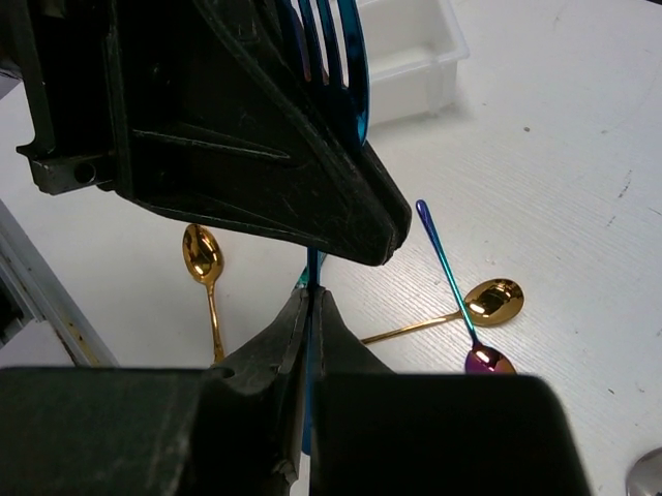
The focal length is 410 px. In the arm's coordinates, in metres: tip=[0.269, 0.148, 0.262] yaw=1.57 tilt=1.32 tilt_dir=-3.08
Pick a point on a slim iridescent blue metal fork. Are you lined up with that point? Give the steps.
Slim iridescent blue metal fork: pixel (343, 103)
Spot straight below the gripper: (383, 381)
Error right in the picture ~ 0.022 m (measured parallel to the ground, though from here the point appears left of the landing spot)
Error up in the picture ~ 0.038 m
Picture right, in the arm's axes = (cos(yaw), sin(yaw)) = (cos(1.57), sin(1.57)) = (0.001, 1.000)
Picture up, in the arm's axes = (-sin(yaw), cos(yaw)) = (-1.000, 0.001)
Move = error right * picture right + error up * picture up = 0.022 * (0.001, 1.000) + 0.038 * (-1.000, 0.001) = (-0.038, 0.022) m
Target = tip + move = (0.269, 0.148) + (-0.038, 0.022) = (0.231, 0.170) m
Length of the move = sqrt((-0.038)**2 + 0.022**2) = 0.044 m
Lined up (within 0.02 m)? 0.044 >= 0.02, so no
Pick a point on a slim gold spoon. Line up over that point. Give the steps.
Slim gold spoon: pixel (203, 255)
Spot straight below the gripper: (383, 381)
Error right in the picture ~ -0.187 m
Error up in the picture ~ 0.132 m
Picture right, in the arm's axes = (cos(yaw), sin(yaw)) = (cos(1.57), sin(1.57)) = (0.001, 1.000)
Picture up, in the arm's axes = (-sin(yaw), cos(yaw)) = (-1.000, 0.001)
Move = error right * picture right + error up * picture up = -0.187 * (0.001, 1.000) + 0.132 * (-1.000, 0.001) = (-0.132, -0.187) m
Target = tip + move = (0.269, 0.148) + (-0.132, -0.187) = (0.137, -0.039) m
Length of the move = sqrt((-0.132)**2 + (-0.187)**2) = 0.229 m
Lined up before the move (within 0.02 m)? 0.229 >= 0.02, so no
